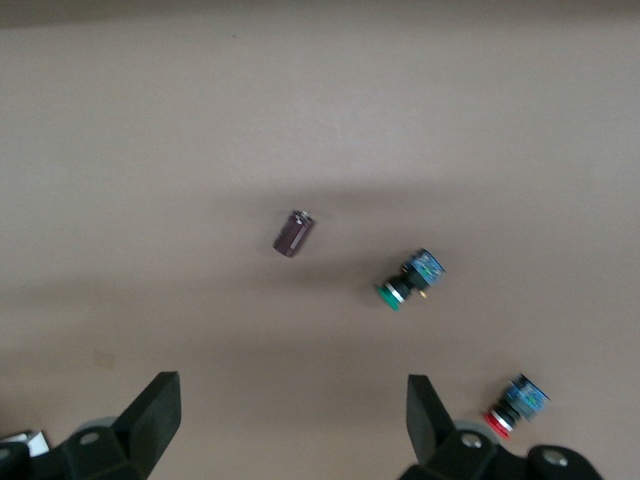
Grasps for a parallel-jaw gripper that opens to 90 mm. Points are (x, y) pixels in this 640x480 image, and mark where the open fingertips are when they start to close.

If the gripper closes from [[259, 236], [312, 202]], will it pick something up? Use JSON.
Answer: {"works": false, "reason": "slips"}

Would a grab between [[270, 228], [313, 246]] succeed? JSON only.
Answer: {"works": true}

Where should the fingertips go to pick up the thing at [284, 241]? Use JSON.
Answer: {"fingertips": [[277, 221], [314, 243]]}

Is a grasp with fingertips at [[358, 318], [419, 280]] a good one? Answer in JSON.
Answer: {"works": false, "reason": "finger_hits_object"}

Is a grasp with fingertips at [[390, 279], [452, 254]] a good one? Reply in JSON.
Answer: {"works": false, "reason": "finger_hits_object"}

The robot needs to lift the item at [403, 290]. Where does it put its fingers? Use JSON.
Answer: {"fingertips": [[394, 261], [422, 293]]}

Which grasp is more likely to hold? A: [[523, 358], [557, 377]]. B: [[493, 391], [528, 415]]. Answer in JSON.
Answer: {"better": "B", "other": "misses"}

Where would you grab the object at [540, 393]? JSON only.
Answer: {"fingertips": [[498, 379], [523, 419]]}

